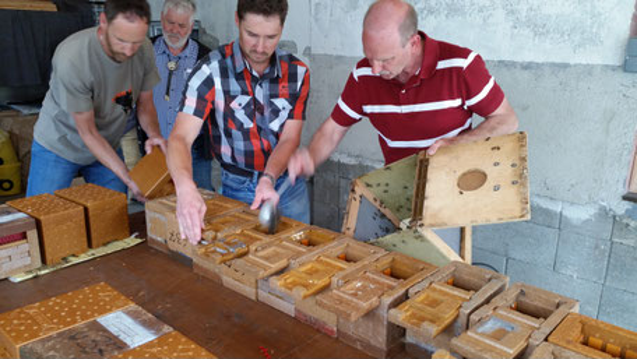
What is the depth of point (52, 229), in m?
1.635
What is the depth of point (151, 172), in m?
1.971
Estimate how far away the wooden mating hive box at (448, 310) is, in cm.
109.4
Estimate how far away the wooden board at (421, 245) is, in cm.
143.8
